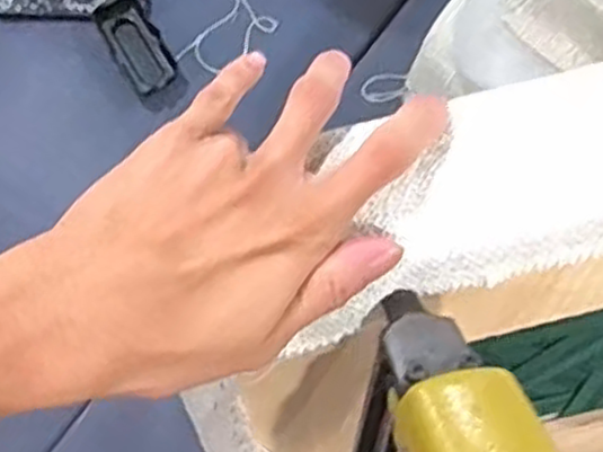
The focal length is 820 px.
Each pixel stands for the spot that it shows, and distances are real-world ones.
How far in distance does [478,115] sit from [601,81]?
0.056m

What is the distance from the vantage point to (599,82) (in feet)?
1.165

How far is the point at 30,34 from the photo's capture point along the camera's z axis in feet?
2.703

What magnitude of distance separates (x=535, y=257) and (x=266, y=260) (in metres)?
0.117

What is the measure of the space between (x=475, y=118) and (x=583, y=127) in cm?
4.4

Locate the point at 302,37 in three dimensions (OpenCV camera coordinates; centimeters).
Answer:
(0.1, -20.2, 87.3)

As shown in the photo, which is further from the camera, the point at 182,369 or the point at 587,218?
the point at 587,218

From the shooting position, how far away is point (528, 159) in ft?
1.104

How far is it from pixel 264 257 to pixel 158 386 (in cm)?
5.7

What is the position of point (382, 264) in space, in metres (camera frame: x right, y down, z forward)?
(0.030, 0.014, 0.306)

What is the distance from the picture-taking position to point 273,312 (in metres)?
0.284

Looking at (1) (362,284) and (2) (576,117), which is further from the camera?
(2) (576,117)

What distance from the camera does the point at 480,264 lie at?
1.081 ft

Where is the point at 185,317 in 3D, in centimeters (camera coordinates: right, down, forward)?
(-3.9, 3.0, 26.9)

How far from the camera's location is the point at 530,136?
0.343 m

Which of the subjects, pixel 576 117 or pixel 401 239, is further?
pixel 576 117

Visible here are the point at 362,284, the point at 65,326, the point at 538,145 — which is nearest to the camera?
the point at 65,326

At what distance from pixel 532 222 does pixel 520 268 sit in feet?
0.083

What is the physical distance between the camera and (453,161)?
0.327m

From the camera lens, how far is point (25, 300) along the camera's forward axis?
0.250 m

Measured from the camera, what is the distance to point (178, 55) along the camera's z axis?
83.6 centimetres

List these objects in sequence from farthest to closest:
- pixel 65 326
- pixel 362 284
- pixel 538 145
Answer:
pixel 538 145, pixel 362 284, pixel 65 326
